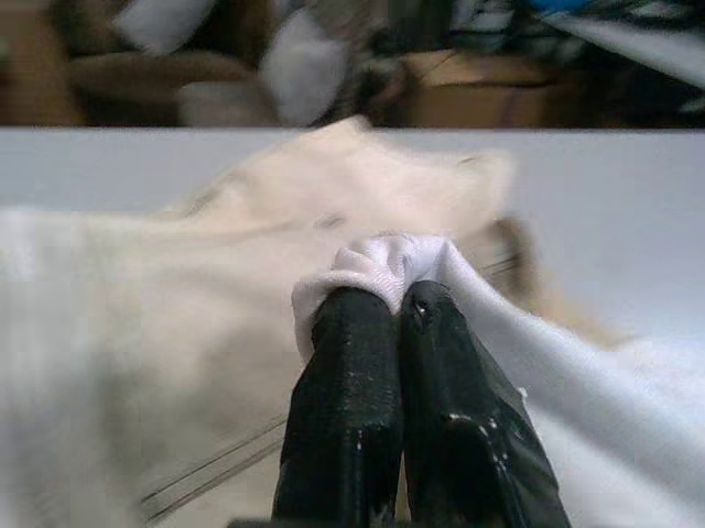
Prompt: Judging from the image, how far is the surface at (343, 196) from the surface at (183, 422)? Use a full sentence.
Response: The surface at (343, 196) and the surface at (183, 422) are 21.0 cm apart.

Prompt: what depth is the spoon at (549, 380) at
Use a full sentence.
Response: The camera can't see the spoon from here.

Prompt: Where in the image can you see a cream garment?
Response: (165, 287)

